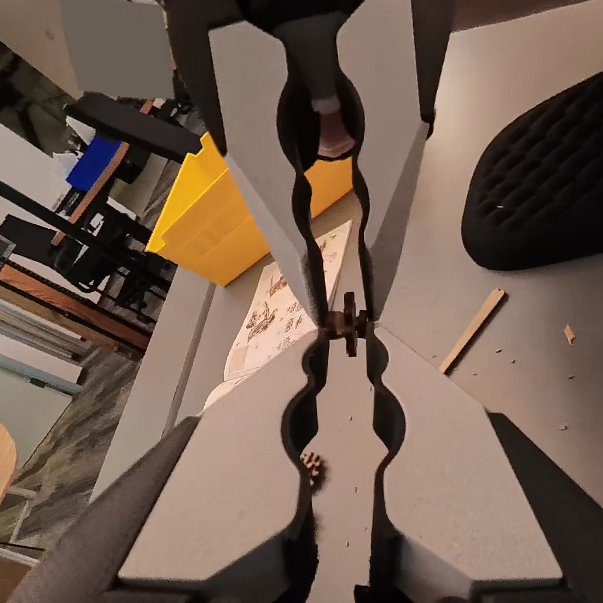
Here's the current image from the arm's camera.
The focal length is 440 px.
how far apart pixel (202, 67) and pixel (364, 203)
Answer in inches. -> 2.7 in
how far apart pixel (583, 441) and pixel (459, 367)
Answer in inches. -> 3.3 in
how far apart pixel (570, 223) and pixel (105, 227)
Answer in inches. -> 98.4 in
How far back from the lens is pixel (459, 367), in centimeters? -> 24.8 cm
